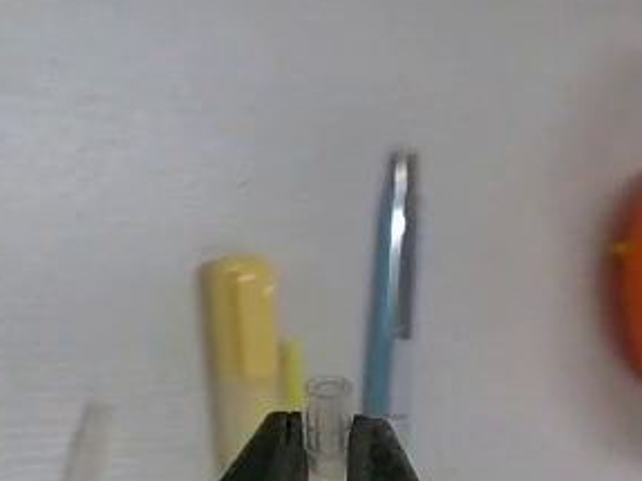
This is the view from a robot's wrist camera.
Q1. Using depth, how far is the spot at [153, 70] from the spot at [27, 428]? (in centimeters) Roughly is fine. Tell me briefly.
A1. About 13 cm.

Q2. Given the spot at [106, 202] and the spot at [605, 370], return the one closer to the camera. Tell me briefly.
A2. The spot at [106, 202] sits closer.

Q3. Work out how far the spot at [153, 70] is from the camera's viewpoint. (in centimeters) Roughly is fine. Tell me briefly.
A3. 32 cm or so.

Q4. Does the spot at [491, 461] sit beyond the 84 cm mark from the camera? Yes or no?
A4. no

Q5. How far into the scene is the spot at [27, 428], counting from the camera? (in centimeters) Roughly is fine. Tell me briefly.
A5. It's 29 cm away.

